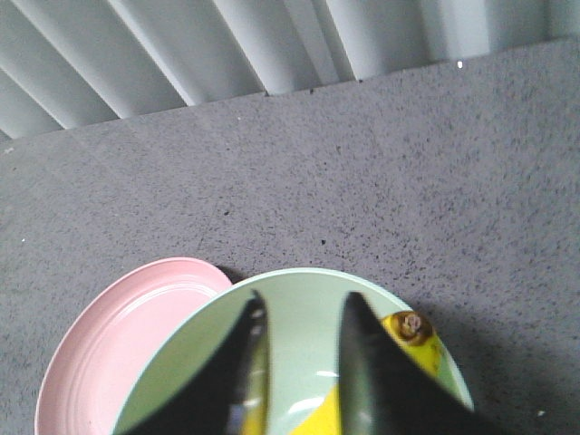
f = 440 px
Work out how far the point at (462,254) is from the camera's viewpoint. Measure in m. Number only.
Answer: 0.336
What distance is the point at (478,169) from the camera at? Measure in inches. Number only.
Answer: 15.0
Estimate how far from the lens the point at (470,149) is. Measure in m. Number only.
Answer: 0.398
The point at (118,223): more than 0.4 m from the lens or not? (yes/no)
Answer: Yes
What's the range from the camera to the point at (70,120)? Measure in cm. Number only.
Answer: 78.5
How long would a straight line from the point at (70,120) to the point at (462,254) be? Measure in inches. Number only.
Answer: 28.0
